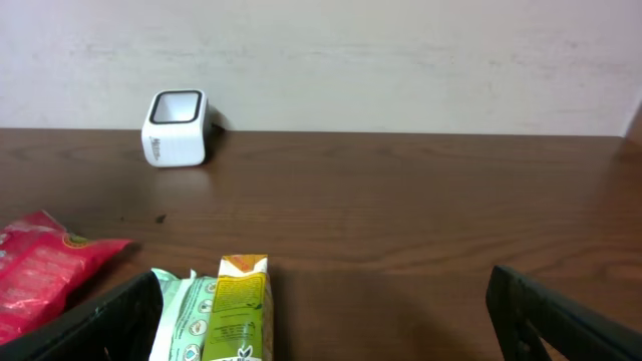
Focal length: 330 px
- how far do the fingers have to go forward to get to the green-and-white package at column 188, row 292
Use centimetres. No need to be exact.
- 12 cm.
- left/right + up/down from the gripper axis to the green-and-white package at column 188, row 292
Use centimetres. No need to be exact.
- 10 cm to the left, then 12 cm down.
